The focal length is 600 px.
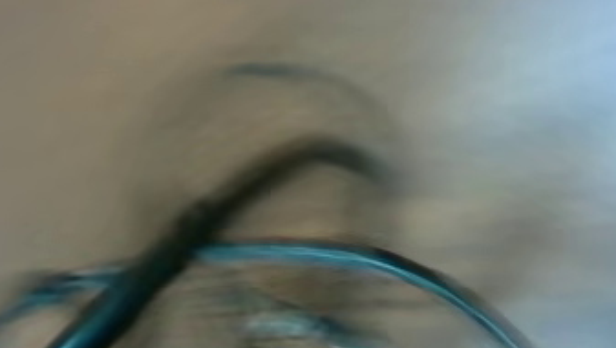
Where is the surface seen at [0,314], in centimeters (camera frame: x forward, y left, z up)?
(40.6, 22.1, -10.1)

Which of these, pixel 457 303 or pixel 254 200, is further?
pixel 254 200

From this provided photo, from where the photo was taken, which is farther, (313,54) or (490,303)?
(313,54)

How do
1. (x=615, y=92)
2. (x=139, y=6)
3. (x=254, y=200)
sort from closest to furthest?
(x=615, y=92) < (x=254, y=200) < (x=139, y=6)

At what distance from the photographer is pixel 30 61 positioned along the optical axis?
1.188 feet

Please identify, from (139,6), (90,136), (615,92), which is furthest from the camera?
(90,136)

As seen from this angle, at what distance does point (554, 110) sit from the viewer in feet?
0.70

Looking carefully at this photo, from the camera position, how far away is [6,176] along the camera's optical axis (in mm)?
386

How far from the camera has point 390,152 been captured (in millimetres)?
245

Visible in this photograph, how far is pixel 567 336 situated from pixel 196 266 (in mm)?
176

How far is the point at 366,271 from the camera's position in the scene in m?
0.26

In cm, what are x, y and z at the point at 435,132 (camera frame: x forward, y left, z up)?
(23.5, -4.9, 1.6)

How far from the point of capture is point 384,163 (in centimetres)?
24.6

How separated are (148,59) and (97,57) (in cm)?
4.1

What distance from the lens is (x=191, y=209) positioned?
0.30 metres

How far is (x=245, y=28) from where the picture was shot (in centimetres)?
27.7

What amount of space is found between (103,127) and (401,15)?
18.3 cm

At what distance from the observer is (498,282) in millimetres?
227

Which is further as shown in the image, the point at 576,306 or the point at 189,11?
the point at 189,11

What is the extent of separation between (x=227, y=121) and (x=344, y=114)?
6.3 cm

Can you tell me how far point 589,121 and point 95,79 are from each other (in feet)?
0.82

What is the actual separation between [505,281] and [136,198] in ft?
0.65

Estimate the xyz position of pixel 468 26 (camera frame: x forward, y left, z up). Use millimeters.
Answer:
(225, -59, 54)
